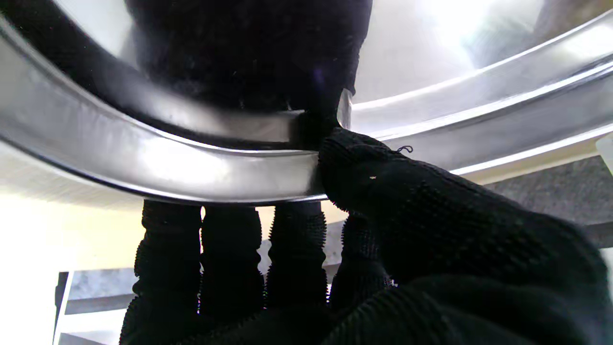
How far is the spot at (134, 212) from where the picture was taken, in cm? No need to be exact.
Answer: About 18 centimetres
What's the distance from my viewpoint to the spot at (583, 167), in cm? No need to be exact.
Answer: About 28 centimetres
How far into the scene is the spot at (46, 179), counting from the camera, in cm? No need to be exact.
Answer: About 12 centimetres
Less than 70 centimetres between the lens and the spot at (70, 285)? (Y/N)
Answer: Y
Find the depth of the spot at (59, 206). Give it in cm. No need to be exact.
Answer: About 15 centimetres
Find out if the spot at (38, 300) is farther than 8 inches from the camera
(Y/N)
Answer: Y
